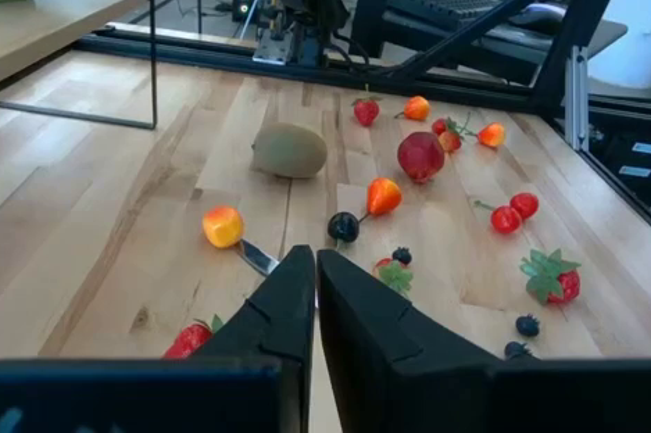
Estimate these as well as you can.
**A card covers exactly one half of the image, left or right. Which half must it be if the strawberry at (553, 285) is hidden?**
Right

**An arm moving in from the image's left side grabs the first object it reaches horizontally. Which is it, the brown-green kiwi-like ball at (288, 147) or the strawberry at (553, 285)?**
The brown-green kiwi-like ball

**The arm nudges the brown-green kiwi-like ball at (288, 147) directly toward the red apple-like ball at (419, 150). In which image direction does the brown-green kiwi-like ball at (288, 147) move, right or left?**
Right

